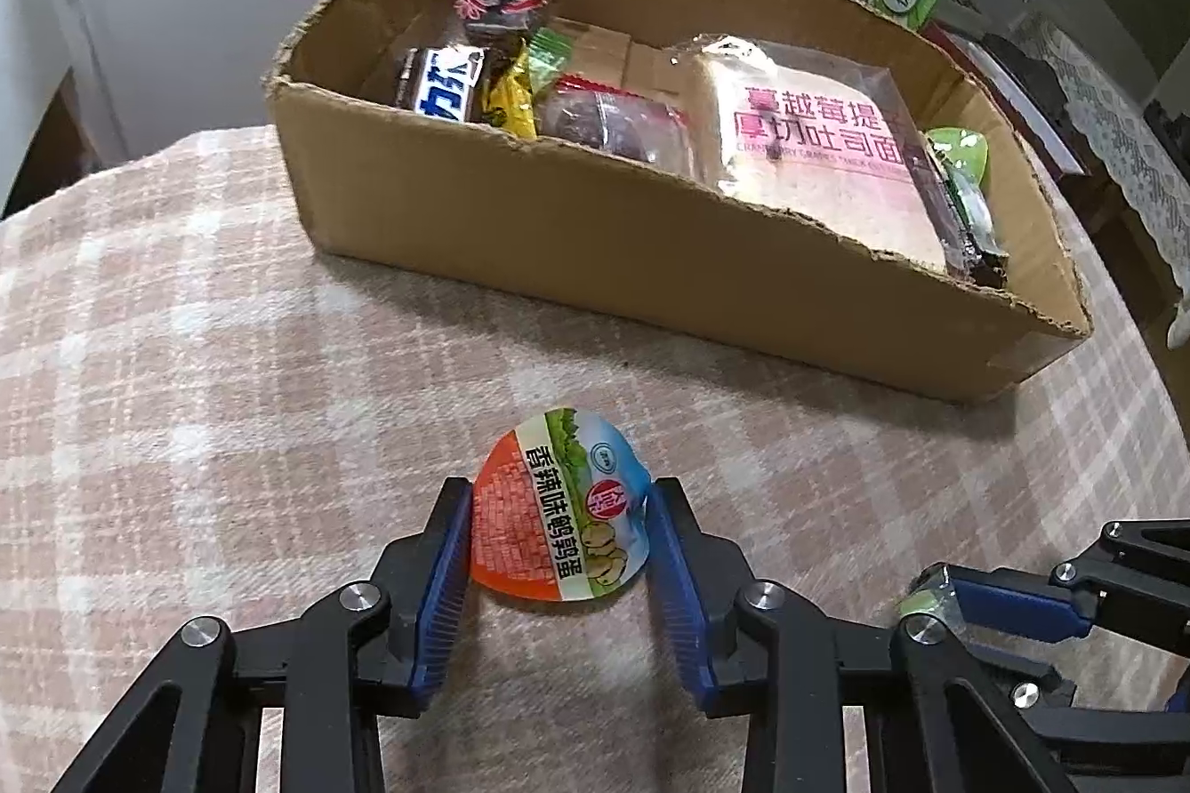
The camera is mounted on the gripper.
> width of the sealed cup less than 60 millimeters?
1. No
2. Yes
2
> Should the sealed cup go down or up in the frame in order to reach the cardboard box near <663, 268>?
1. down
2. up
2
